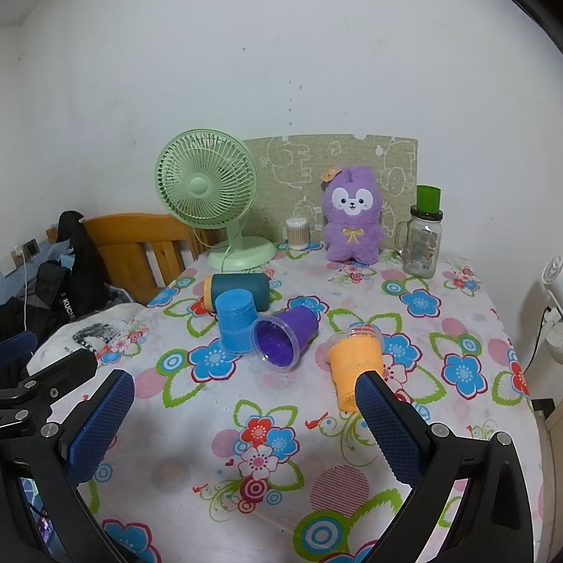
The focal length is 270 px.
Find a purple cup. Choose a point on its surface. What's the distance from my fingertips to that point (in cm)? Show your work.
Where the fingertips would meet: pixel (246, 369), depth ≈ 12.9 cm
Purple cup: pixel (280, 337), depth ≈ 35.0 cm
Ahead = object depth − fingertip depth = 35.0 − 12.9 = 22.1 cm
Right of the fingertips ≈ 4.8 cm
Down from the fingertips ≈ 1.8 cm
Straight-line distance = √(ahead² + right² + down²) = √(22.1² + 4.8² + 1.8²) = 22.7 cm
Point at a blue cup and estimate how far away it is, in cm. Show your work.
Location: (235, 305)
Opposite edges: (233, 289), (242, 354)
Span in pixels = √((242 − 233)² + (354 − 289)²) = 66 px
True span ≈ 9.4 cm
Depth = focal length × true span ÷ span in pixels = 270 × 9.4 ÷ 66 = 38.5 cm
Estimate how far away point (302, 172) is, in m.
0.596
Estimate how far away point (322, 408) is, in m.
0.288
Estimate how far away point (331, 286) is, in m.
0.501
